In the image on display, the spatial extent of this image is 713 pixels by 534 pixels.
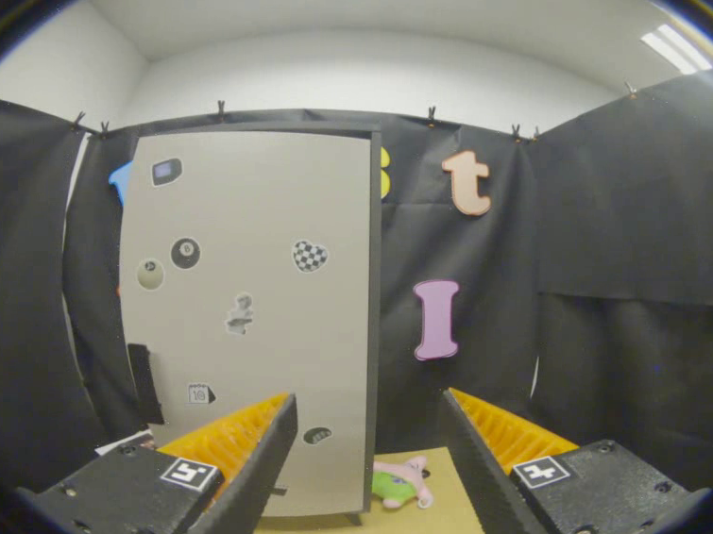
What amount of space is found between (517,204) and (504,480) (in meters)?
1.131

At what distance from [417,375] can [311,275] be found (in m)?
0.711

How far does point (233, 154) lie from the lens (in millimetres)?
392

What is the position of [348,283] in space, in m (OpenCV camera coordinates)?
(-0.012, 0.026, 0.416)

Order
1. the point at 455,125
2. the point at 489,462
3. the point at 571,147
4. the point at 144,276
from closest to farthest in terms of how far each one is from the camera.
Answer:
the point at 489,462
the point at 144,276
the point at 571,147
the point at 455,125

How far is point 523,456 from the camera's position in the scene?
7.5 centimetres

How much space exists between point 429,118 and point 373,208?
0.831 meters

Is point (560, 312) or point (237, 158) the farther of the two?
point (560, 312)

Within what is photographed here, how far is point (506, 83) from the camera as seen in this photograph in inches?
40.95

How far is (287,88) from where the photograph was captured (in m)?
0.968

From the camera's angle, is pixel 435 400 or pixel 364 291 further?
pixel 435 400

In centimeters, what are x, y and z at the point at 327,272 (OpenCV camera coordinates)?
(-4.0, 0.8, 41.4)

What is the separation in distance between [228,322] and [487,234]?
2.894 ft

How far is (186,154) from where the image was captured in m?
0.379

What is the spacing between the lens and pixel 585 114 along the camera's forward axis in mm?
678

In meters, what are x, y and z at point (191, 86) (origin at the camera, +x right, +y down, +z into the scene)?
(-0.719, -0.913, 0.935)

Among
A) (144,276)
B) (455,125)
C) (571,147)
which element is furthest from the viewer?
(455,125)

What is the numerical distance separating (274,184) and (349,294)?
207 millimetres

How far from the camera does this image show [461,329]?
0.955 m

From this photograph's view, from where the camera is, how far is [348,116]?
967 millimetres

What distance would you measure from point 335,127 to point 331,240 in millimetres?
198

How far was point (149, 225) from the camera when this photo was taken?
1.203ft

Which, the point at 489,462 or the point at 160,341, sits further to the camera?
the point at 160,341
